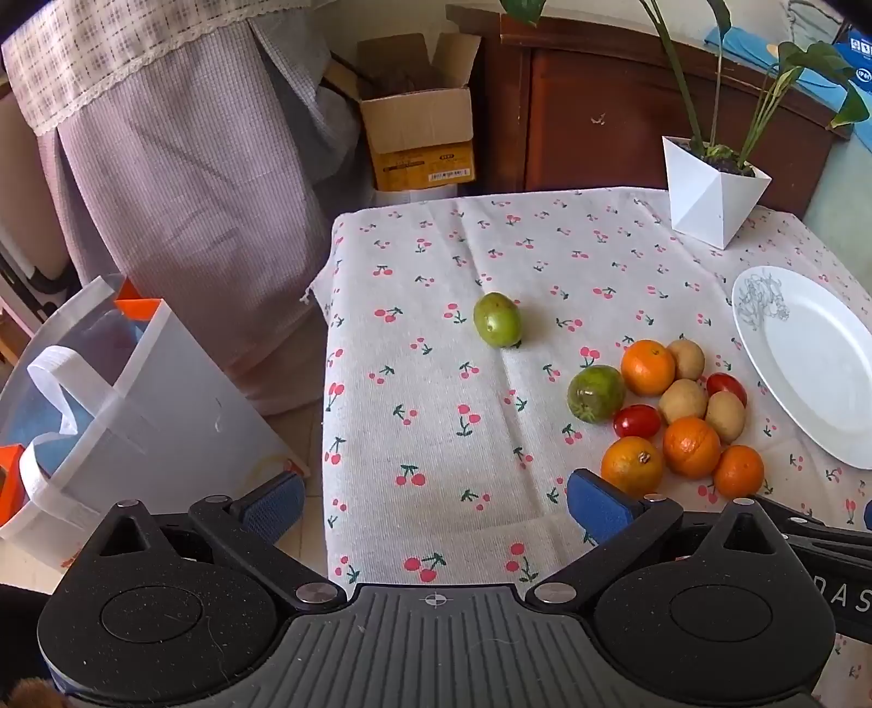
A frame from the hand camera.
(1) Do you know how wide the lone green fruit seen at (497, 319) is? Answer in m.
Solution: 0.028 meters or so.
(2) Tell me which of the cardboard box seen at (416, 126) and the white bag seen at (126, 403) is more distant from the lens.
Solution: The cardboard box sits farther back.
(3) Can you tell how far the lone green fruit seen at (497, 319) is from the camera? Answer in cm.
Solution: It's roughly 22.3 centimeters from the lens.
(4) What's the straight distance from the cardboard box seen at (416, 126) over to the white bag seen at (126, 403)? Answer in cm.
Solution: I'd say 40.3 centimeters.
